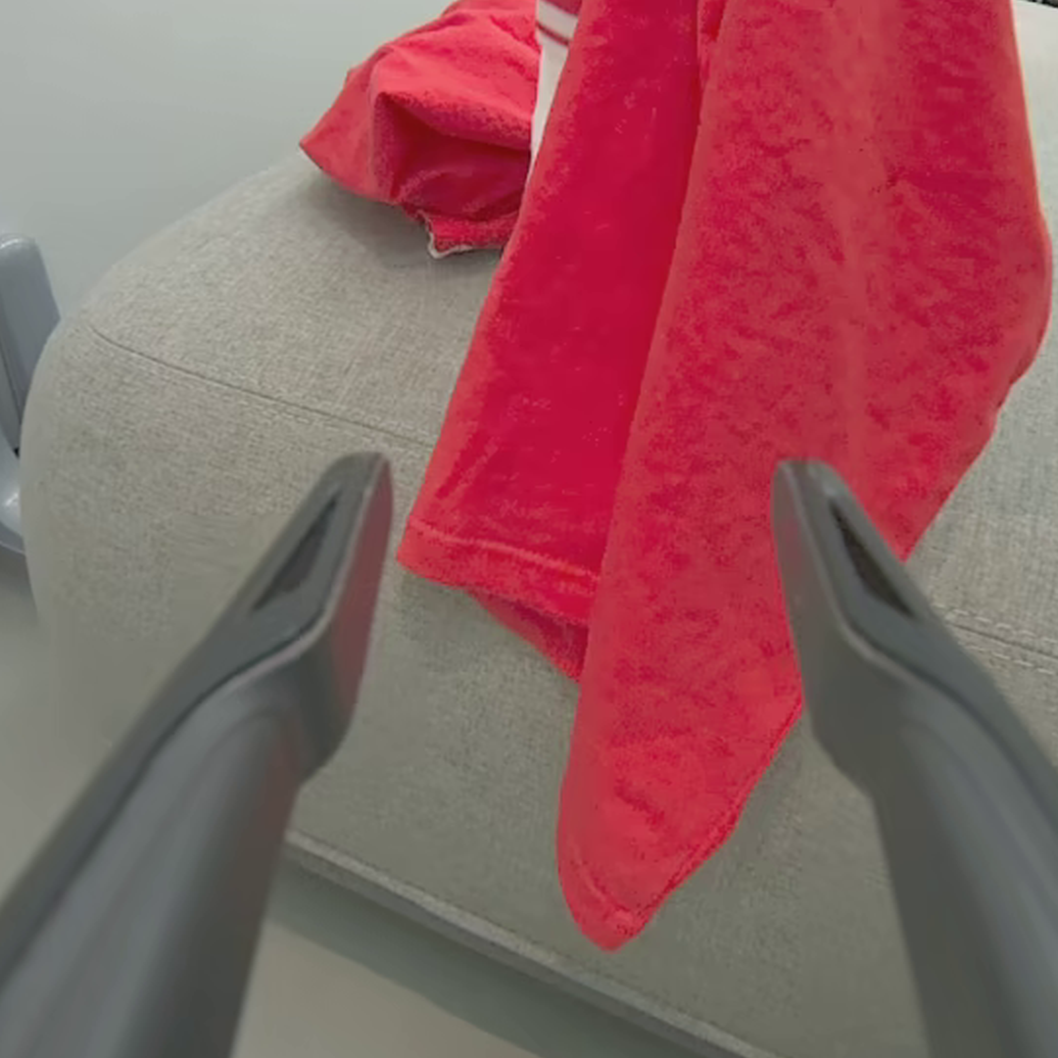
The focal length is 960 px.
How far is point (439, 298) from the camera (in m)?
0.366
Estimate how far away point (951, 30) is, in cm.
21.4
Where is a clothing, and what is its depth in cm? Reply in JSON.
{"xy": [763, 304], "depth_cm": 22.4}
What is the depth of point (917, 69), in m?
0.218
